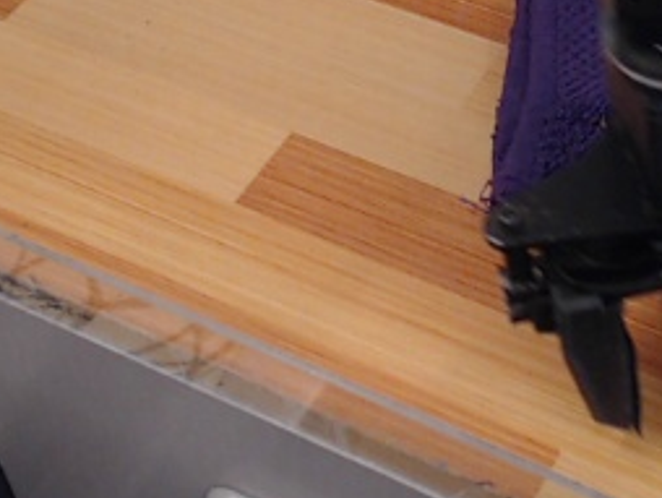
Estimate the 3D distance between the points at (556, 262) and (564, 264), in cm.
0.2
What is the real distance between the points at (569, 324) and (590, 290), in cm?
0.9
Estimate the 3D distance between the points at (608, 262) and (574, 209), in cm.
1.9
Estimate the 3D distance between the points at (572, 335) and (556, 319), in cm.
0.5
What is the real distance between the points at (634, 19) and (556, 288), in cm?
7.1
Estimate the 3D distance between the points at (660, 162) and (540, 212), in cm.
3.4
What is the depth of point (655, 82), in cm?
31.1
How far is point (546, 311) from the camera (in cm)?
36.3
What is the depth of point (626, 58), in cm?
31.7
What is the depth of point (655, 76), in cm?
31.2
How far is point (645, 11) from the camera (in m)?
0.313
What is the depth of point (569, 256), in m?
0.355
